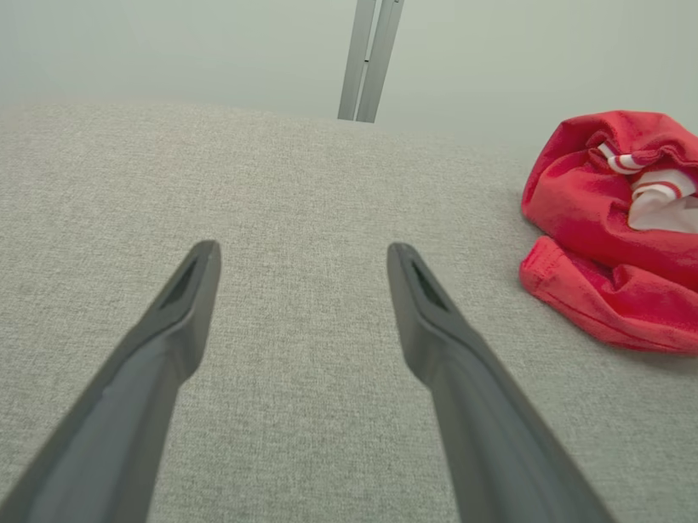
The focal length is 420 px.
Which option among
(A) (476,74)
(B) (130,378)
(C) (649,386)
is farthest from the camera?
(A) (476,74)

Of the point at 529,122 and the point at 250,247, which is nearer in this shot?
the point at 250,247

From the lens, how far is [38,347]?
0.187 m

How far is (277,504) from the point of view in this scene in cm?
17.2

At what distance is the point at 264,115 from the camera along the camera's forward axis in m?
0.446

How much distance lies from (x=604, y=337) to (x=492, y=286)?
0.065m

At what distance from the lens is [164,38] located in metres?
0.678

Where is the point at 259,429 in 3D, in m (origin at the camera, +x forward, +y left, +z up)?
(0.188, 0.041, -0.076)

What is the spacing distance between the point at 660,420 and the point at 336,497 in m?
0.176

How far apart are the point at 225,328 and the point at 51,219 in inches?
5.78

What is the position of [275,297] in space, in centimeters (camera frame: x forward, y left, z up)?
(23.9, 4.2, -2.0)

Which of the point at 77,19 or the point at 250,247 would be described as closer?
the point at 250,247

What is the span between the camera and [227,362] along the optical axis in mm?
205

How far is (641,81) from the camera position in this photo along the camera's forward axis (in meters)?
0.852

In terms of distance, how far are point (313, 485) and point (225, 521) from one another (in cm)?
3.8

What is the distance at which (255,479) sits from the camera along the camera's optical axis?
0.576 feet

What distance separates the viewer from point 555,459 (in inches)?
2.48
